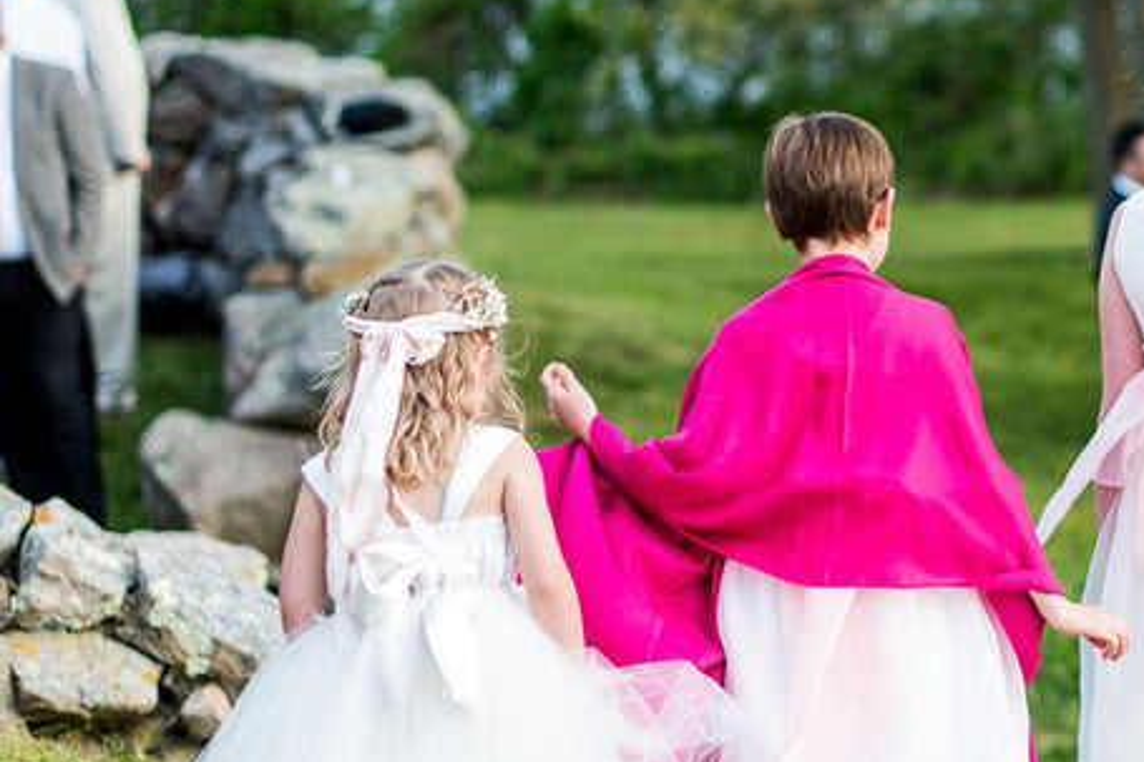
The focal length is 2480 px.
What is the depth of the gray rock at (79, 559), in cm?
539.1
